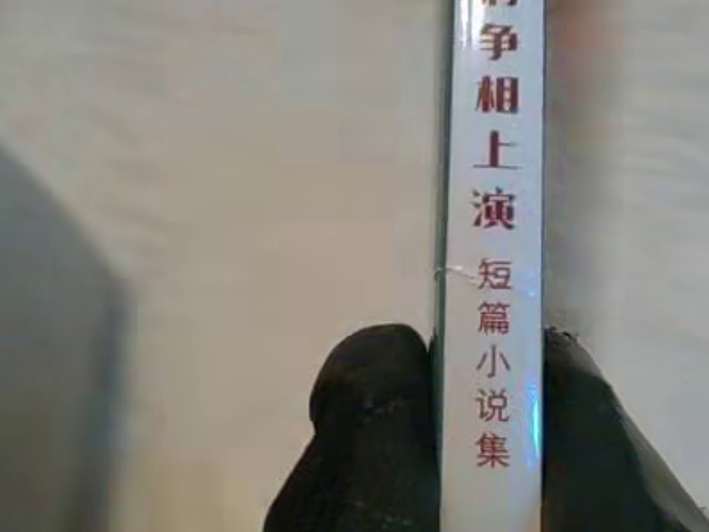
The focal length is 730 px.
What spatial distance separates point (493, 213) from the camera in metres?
0.074

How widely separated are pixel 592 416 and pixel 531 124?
0.102 ft

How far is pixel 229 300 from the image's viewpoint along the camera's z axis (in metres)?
0.387

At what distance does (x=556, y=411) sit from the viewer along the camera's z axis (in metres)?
0.074

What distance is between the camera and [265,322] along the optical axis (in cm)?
37.1

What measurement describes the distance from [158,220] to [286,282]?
0.109 meters

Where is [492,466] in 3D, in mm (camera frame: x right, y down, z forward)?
(13, 19, 67)

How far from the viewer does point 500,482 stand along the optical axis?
6.6 cm

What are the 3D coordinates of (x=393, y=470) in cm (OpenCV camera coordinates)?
(0.4, 1.9, 6.5)

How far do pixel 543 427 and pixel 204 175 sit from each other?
1.443 feet

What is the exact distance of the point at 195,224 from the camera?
17.56 inches

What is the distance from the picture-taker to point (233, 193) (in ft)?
1.536

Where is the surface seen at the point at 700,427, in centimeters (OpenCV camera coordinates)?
(14.5, 6.8, 29.1)

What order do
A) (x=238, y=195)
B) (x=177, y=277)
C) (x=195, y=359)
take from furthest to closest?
(x=238, y=195) → (x=177, y=277) → (x=195, y=359)

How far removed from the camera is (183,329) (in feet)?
1.229

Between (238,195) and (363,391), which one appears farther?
(238,195)

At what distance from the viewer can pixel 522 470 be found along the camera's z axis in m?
0.067

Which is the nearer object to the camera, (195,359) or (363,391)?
(363,391)

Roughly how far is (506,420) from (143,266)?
37.4cm

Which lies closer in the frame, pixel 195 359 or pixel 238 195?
pixel 195 359

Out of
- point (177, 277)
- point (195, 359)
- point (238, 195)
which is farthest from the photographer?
point (238, 195)
